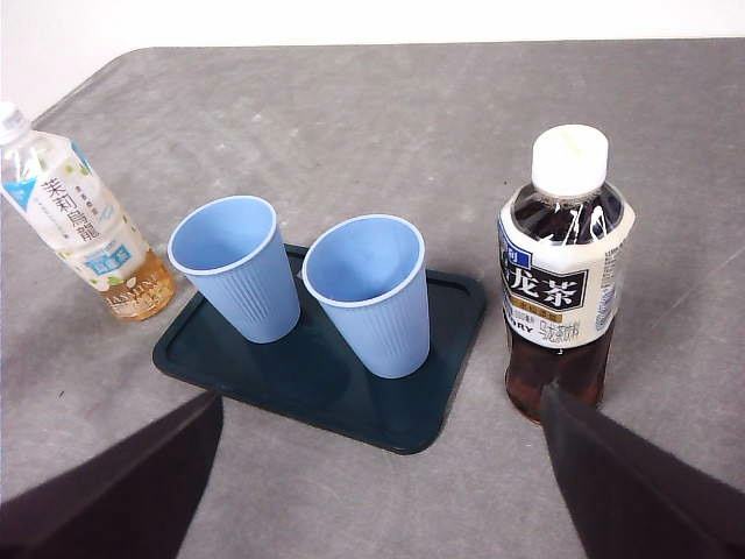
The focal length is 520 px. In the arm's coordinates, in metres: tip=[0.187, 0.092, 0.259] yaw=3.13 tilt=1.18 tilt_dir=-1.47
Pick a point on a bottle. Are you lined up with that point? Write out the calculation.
Bottle: at (52, 186)
Where the gripper would land, going straight down: below the image
Error right in the image ≈ -0.259 m
Error up in the image ≈ 0.249 m
Image right, in the arm's axes = (cos(yaw), sin(yaw)) = (cos(3.13), sin(3.13)) = (-1.000, 0.012)
Image up, in the arm's axes = (-sin(yaw), cos(yaw)) = (-0.012, -1.000)
Move = error right · image right + error up · image up = -0.259 · (-1.000, 0.012) + 0.249 · (-0.012, -1.000) = (0.256, -0.252) m
Goal = tip + move = (0.187, 0.092) + (0.256, -0.252) = (0.443, -0.160) m
Distance to move = √(0.256² + (-0.252)²) = 0.359 m
Lined up (within 0.02 m)? 0.359 ≥ 0.02, so no
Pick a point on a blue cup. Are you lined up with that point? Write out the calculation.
Blue cup: at (226, 247)
Where the gripper would land, going straight down: below the image
Error right in the image ≈ -0.168 m
Error up in the image ≈ 0.256 m
Image right, in the arm's axes = (cos(yaw), sin(yaw)) = (cos(3.13), sin(3.13)) = (-1.000, 0.012)
Image up, in the arm's axes = (-sin(yaw), cos(yaw)) = (-0.012, -1.000)
Move = error right · image right + error up · image up = -0.168 · (-1.000, 0.012) + 0.256 · (-0.012, -1.000) = (0.165, -0.258) m
Goal = tip + move = (0.187, 0.092) + (0.165, -0.258) = (0.352, -0.166) m
Distance to move = √(0.165² + (-0.258)²) = 0.306 m
Lined up (within 0.02 m)? 0.306 ≥ 0.02, so no
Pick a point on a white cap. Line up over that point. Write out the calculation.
White cap: at (570, 151)
Where the gripper would land, going straight down: below the image
Error right in the image ≈ 0.073 m
Error up in the image ≈ 0.130 m
Image right, in the arm's axes = (cos(yaw), sin(yaw)) = (cos(3.13), sin(3.13)) = (-1.000, 0.012)
Image up, in the arm's axes = (-sin(yaw), cos(yaw)) = (-0.012, -1.000)
Move = error right · image right + error up · image up = 0.073 · (-1.000, 0.012) + 0.130 · (-0.012, -1.000) = (-0.075, -0.129) m
Goal = tip + move = (0.187, 0.092) + (-0.075, -0.129) = (0.112, -0.037) m
Distance to move = √((-0.075)² + (-0.129)²) = 0.149 m
Already lined up (within 0.02 m)? 0.149 ≥ 0.02, so no
